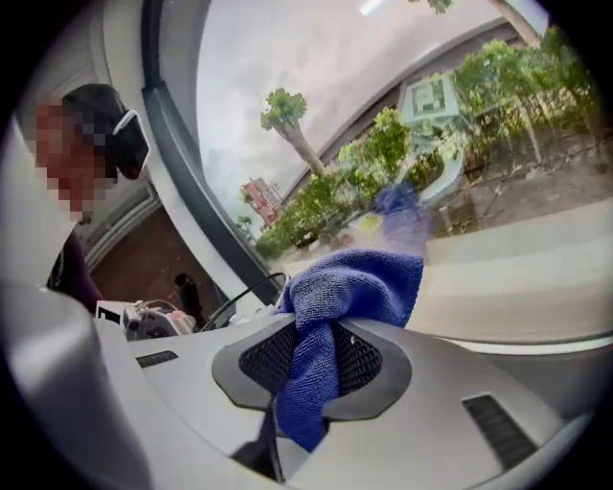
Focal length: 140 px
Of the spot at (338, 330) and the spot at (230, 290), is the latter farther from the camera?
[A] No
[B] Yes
[B]
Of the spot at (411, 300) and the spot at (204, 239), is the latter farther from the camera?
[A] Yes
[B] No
[A]
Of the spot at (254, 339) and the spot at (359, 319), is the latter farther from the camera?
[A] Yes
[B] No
[A]
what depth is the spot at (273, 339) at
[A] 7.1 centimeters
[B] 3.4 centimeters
[A]
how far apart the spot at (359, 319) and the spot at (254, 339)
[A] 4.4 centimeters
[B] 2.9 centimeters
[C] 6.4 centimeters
[C]
